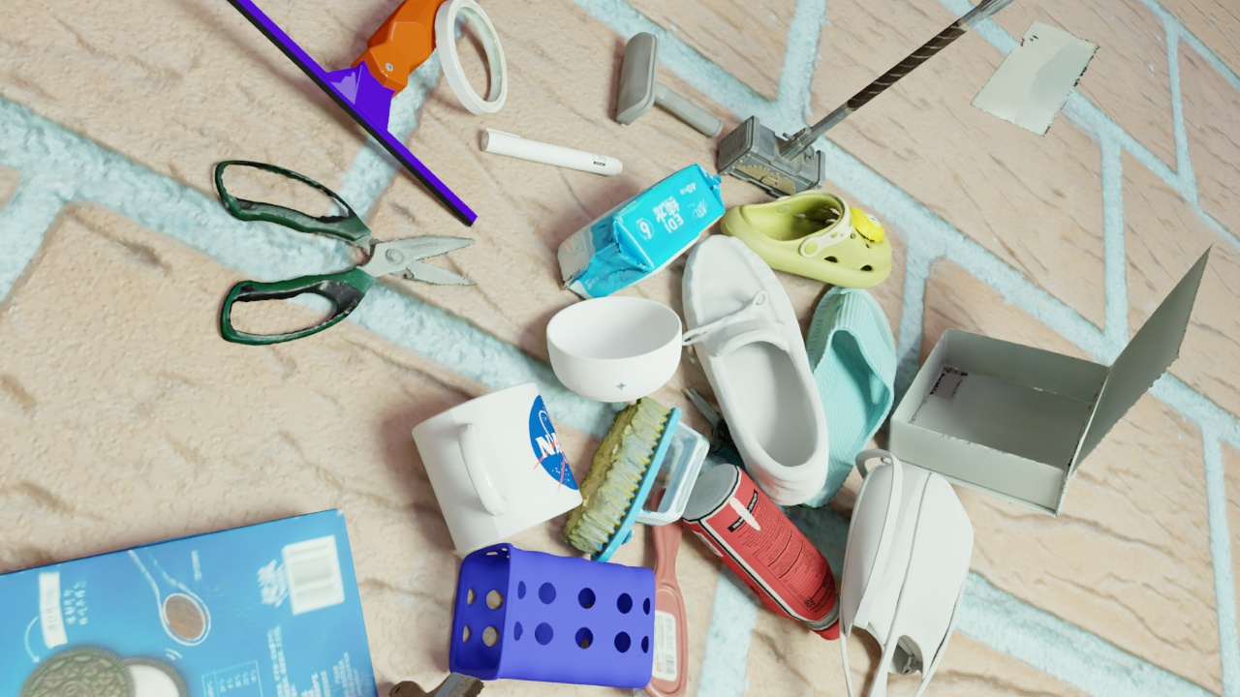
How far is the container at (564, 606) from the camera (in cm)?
60.4
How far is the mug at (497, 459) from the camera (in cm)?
59.7
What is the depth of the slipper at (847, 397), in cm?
82.6
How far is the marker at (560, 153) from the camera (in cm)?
77.0
